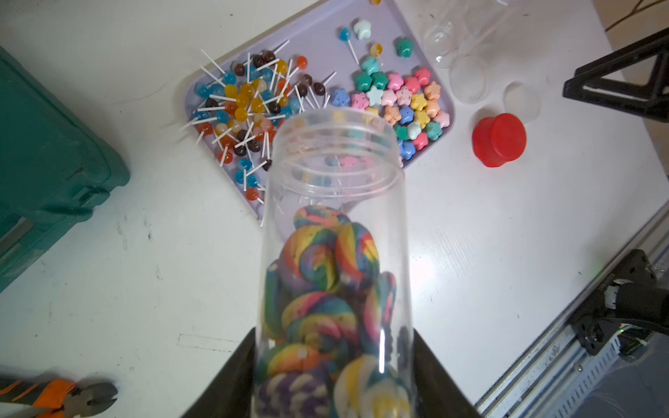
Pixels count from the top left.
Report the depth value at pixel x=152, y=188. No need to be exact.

Close to 26 cm.

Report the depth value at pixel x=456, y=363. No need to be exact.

Close to 34 cm.

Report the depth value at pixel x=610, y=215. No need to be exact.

Close to 41 cm.

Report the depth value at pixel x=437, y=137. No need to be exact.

Close to 32 cm.

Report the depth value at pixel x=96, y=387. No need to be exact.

Close to 23 cm.

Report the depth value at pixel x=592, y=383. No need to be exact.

Close to 39 cm.

